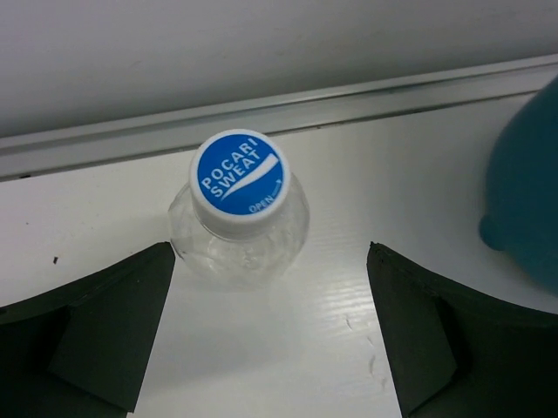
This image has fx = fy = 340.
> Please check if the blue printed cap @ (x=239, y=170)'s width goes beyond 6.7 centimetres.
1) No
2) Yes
1
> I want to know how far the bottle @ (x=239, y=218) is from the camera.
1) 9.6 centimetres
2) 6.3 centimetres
1
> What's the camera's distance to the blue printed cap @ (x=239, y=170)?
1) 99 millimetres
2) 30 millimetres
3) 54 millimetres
1
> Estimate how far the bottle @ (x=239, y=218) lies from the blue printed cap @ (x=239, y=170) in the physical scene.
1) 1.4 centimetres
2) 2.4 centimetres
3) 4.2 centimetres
1
